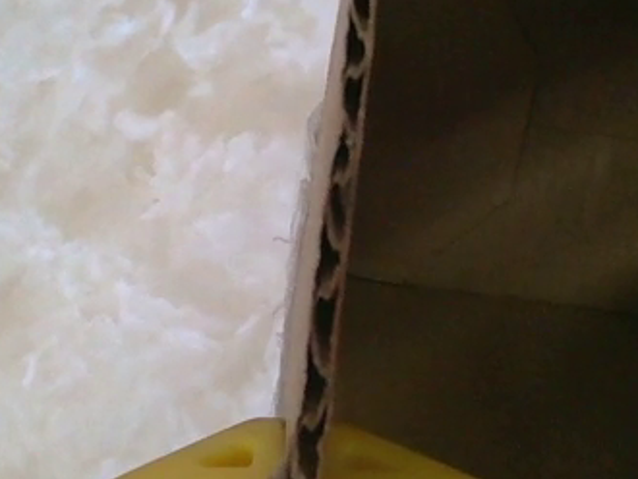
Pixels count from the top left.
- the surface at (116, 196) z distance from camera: 0.388 metres
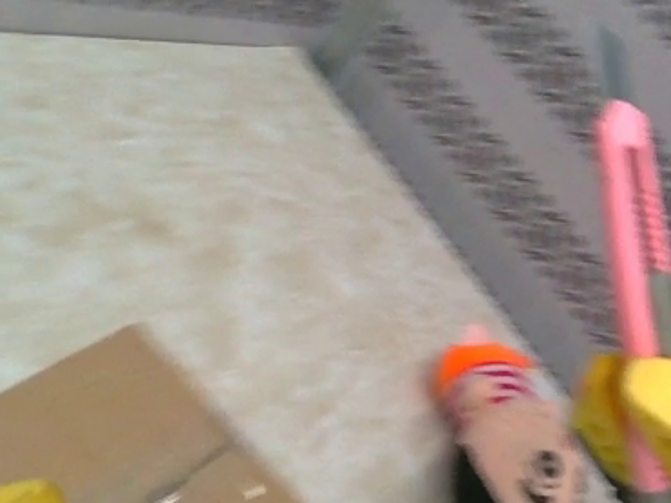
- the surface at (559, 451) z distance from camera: 0.527 metres
